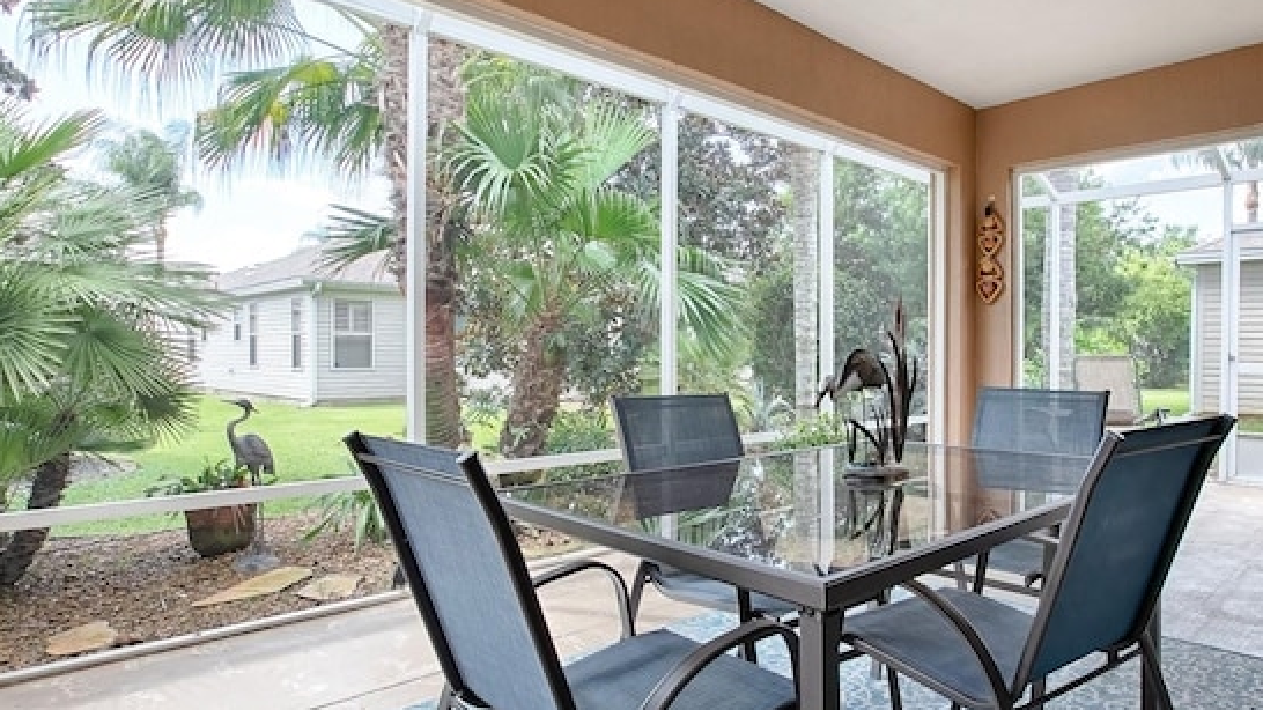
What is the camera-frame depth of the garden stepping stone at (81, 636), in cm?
266.4
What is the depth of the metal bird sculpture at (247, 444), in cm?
291.6
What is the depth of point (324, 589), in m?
3.275
